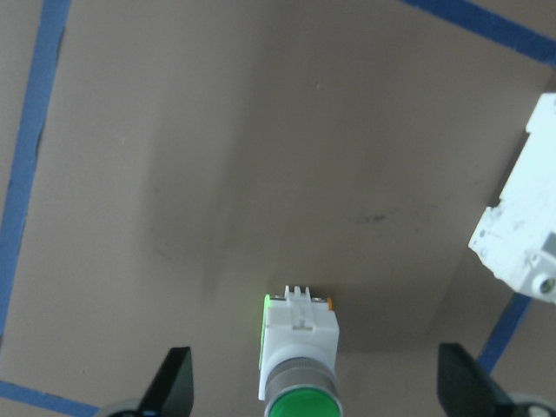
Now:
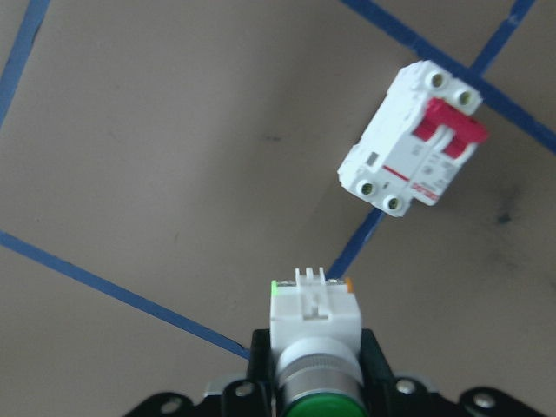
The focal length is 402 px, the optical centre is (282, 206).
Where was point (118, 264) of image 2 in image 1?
hidden
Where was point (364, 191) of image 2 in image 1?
[542, 289]
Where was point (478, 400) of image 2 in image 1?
on the gripper
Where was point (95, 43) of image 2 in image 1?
[120, 141]
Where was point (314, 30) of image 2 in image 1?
[414, 66]
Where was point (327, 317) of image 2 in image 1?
moved
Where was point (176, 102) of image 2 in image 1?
[238, 197]
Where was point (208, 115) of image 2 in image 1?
[282, 206]
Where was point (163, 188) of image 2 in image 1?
[236, 307]
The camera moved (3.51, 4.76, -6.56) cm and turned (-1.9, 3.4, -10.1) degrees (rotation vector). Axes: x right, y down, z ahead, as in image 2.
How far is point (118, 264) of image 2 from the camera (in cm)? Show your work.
Same point in image 1: hidden, so can't triangulate
Estimated depth ≈ 27.0 cm
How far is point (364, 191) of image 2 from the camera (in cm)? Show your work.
Same point in image 1: (542, 289)
Lens distortion: small
Without the rotation = (542, 289) rotated by (1.9, -3.4, 10.1) degrees = (491, 313)
Disparity in x = 491 − 364 = 127 px
Pixels from centre = 491 − 282 = 209 px
Depth = (focal length × move right − pixels from centre × move ahead) / disparity = (402 × 3.51 − 209 × (-6.56)) / 127 = (1411.02 − (-1371.04)) / 127 = 2782.06 / 127 = 21.9 cm
